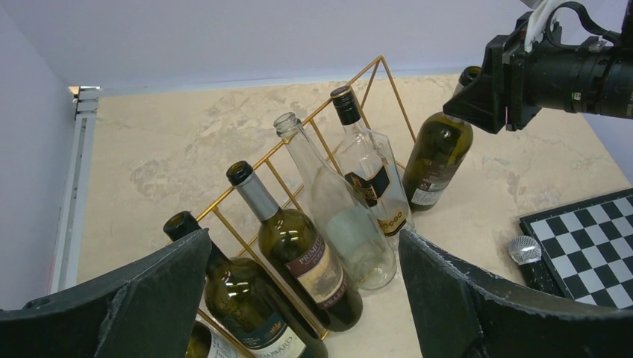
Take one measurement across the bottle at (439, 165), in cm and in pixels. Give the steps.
Physical size ≈ 6.9 cm
Edge pixels: (412, 152), (454, 173)
Apparent size = sqrt((454 - 412)^2 + (173 - 152)^2) = 47 px
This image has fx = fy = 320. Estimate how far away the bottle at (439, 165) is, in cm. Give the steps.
Distance = focal length * physical size / apparent size = 320 * 6.9 / 47 = 47.0 cm
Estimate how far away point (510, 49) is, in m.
0.290
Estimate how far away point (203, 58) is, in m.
0.658
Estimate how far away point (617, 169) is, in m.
0.724
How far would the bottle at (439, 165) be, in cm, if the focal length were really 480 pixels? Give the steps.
Distance = focal length * physical size / apparent size = 480 * 6.9 / 47 = 70.5 cm
